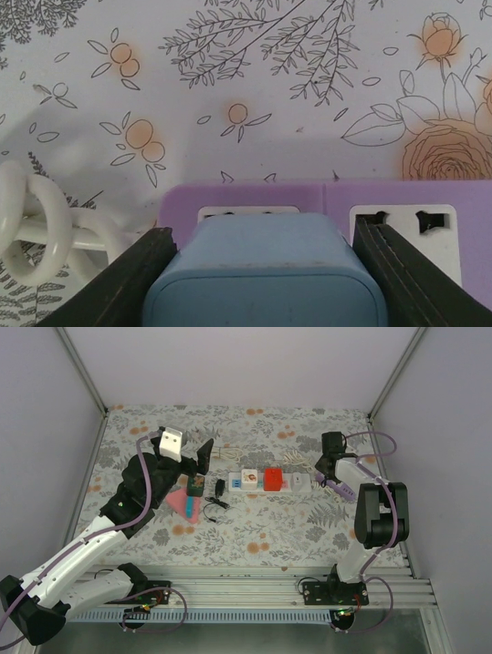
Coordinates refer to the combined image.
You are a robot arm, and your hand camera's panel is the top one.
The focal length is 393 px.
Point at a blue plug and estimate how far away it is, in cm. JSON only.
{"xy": [265, 272], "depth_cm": 6.8}
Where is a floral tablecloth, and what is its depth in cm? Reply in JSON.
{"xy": [285, 25], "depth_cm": 16.9}
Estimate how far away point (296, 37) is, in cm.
16.8
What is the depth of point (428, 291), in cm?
6.3
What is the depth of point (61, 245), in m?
0.137
